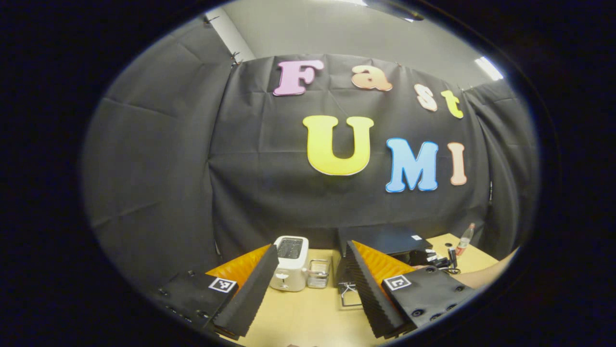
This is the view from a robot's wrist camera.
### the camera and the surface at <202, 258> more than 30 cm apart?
Yes

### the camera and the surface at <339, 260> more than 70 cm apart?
No

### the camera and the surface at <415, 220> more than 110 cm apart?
No

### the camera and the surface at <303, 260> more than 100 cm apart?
No

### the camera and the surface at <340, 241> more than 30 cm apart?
Yes

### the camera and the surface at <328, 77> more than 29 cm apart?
Yes

